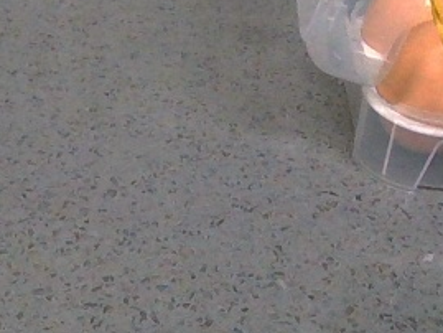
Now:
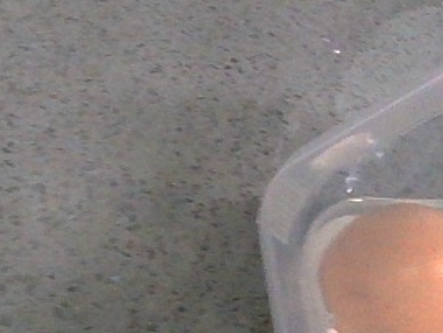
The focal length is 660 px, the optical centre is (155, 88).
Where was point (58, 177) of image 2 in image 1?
[201, 20]
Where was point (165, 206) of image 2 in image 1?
[267, 35]
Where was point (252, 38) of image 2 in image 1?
out of view
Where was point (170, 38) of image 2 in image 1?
out of view
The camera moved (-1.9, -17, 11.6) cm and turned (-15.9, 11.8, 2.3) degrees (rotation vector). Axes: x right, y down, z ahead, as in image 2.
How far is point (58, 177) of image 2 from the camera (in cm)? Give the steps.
Same point in image 1: (201, 20)
Lens distortion: small
Without the rotation = (201, 20) rotated by (15.9, -11.8, -2.3) degrees = (55, -177)
Disparity in y = -177 - 177 = -354 px
Pixels from centre = -177 - 88 = -265 px
Depth = (focal length * move down - pixels from centre * move ahead) / disparity = (660 * (-17) - (-265) * 11.6) / (-354) = (-11220 - (-3074)) / (-354) = -8146 / (-354) = 23.0 cm
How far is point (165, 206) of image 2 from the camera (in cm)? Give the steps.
Same point in image 1: (267, 35)
Lens distortion: small
Without the rotation = (267, 35) rotated by (15.9, -11.8, -2.3) degrees = (126, -159)
Disparity in y = -159 - 206 = -365 px
Pixels from centre = -159 - 88 = -247 px
Depth = (focal length * move down - pixels from centre * move ahead) / disparity = (660 * (-17) - (-247) * 11.6) / (-365) = (-11220 - (-2865.2)) / (-365) = -8354.8 / (-365) = 22.9 cm
